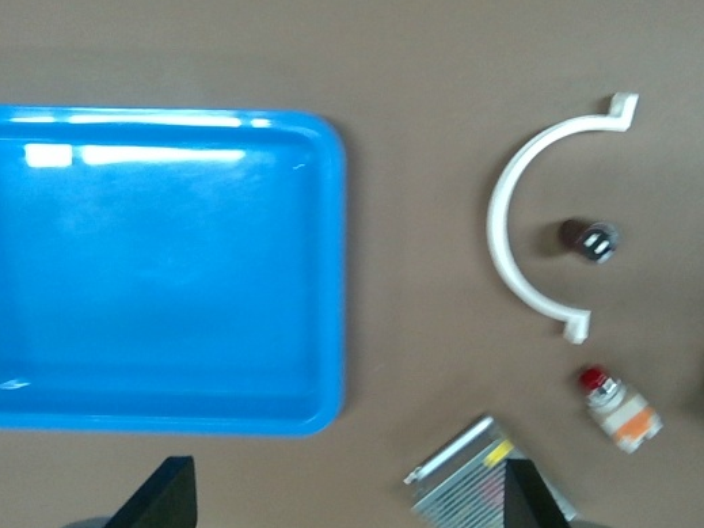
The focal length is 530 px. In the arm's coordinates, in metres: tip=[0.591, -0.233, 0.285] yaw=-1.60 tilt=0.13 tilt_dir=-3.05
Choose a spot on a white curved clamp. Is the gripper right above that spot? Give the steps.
White curved clamp: at (617, 120)
Spot straight below the gripper: (365, 288)
Gap right in the picture: about 0.195 m
Gap up in the picture: about 0.133 m
Picture right, in the arm's axes = (cos(yaw), sin(yaw)) = (cos(-1.60), sin(-1.60)) = (-0.029, -1.000)
Picture up, in the arm's axes = (-sin(yaw), cos(yaw)) = (1.000, -0.029)
Move = gap right * picture right + gap up * picture up = 0.195 * (-0.029, -1.000) + 0.133 * (1.000, -0.029) = (0.127, -0.199) m
New position = tip + move = (0.591, -0.233) + (0.127, -0.199) = (0.718, -0.432) m
Distance to move = sqrt(0.127^2 + (-0.199)^2) = 0.236 m
Lined up (within 0.02 m)? 0.236 >= 0.02, so no
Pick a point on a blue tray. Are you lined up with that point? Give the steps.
Blue tray: at (144, 258)
Spot straight below the gripper: (365, 288)
Gap right in the picture: about -0.185 m
Gap up in the picture: about 0.029 m
Picture right, in the arm's axes = (cos(yaw), sin(yaw)) = (cos(-1.60), sin(-1.60)) = (-0.029, -1.000)
Picture up, in the arm's axes = (-sin(yaw), cos(yaw)) = (1.000, -0.029)
Move = gap right * picture right + gap up * picture up = -0.185 * (-0.029, -1.000) + 0.029 * (1.000, -0.029) = (0.034, 0.184) m
New position = tip + move = (0.591, -0.233) + (0.034, 0.184) = (0.625, -0.049) m
Distance to move = sqrt(0.034^2 + 0.184^2) = 0.187 m
Lined up (within 0.02 m)? 0.187 >= 0.02, so no
